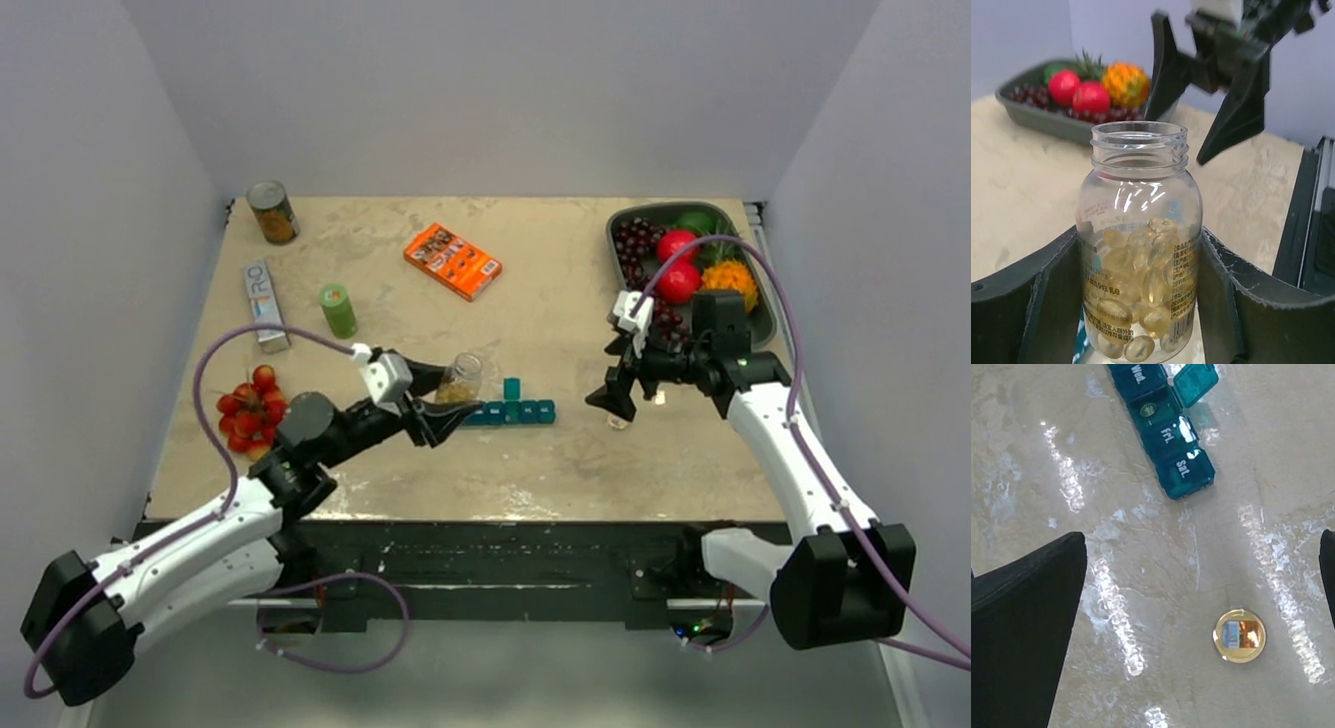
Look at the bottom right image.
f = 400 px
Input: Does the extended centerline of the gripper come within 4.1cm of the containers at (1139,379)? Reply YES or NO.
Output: NO.
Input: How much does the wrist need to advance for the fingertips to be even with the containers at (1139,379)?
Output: 18.5cm ahead.
